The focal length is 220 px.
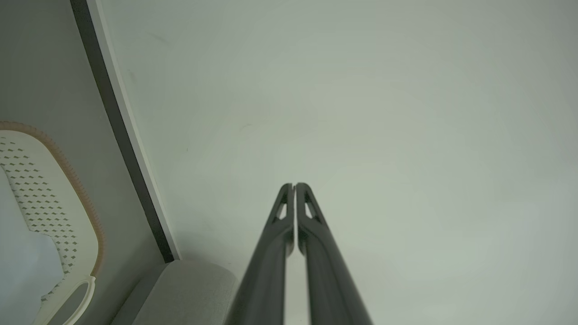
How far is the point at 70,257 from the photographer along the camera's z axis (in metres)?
0.389

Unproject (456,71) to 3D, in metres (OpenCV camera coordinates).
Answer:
(0.401, -0.241, 0.512)

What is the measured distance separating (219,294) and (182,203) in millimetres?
309

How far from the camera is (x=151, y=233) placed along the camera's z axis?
0.776 meters

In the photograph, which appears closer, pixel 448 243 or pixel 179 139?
pixel 179 139

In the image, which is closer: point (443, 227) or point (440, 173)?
point (440, 173)

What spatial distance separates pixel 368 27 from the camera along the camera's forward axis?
47.9 cm

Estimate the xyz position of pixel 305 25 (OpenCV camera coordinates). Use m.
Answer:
(0.036, -0.325, 0.479)

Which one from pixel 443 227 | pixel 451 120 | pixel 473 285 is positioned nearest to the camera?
pixel 451 120

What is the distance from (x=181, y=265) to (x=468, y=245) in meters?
0.999

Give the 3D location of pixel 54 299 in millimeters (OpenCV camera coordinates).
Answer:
(-389, 212, 337)

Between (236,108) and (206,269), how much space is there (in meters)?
0.506

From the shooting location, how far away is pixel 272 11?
0.468m

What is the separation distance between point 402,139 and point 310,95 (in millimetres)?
279

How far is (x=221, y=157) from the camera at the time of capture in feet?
2.101

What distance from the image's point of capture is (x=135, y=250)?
0.695 m

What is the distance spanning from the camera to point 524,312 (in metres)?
0.948

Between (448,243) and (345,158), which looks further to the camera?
(448,243)

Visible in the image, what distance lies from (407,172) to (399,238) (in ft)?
0.879

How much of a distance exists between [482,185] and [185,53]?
90.3cm

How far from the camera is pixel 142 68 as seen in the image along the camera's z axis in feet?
1.733

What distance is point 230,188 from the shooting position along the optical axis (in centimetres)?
69.3

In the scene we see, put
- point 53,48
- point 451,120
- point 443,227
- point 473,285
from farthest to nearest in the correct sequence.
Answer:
point 473,285 → point 443,227 → point 451,120 → point 53,48
